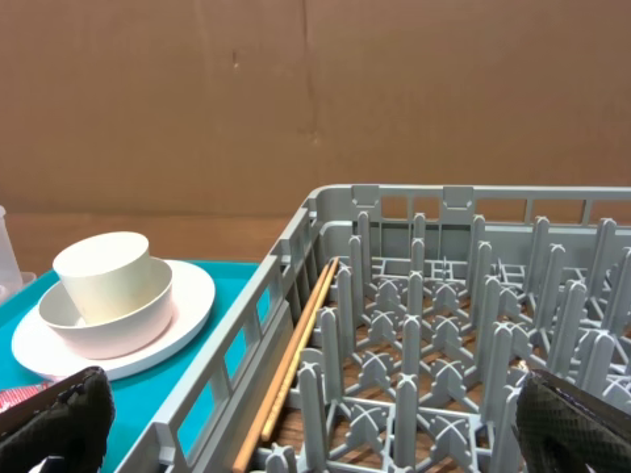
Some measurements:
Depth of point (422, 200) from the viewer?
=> 0.469 m
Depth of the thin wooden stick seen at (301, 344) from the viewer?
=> 0.349 m
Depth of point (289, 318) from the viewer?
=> 0.355 m
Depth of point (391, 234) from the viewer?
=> 0.467 m
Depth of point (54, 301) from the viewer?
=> 0.383 m
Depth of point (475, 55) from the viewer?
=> 0.509 m
